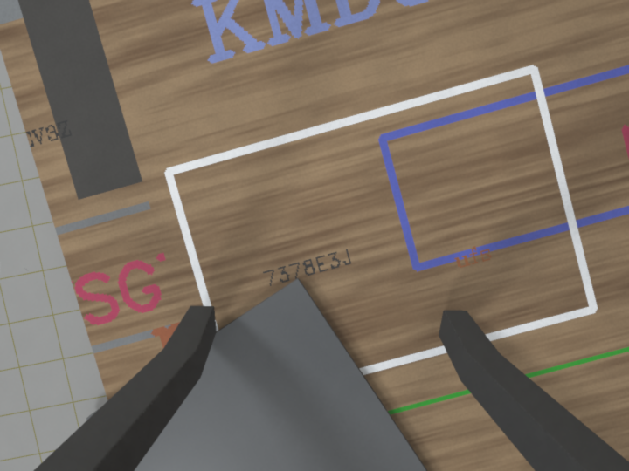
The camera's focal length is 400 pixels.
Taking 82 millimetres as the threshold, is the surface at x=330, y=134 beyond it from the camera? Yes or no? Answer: yes
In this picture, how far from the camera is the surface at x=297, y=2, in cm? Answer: 15.0 centimetres
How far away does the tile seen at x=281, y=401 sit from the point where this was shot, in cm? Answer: 15.3 centimetres
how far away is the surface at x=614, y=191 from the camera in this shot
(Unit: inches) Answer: 6.0 inches
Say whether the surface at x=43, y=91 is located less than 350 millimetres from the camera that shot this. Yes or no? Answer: yes
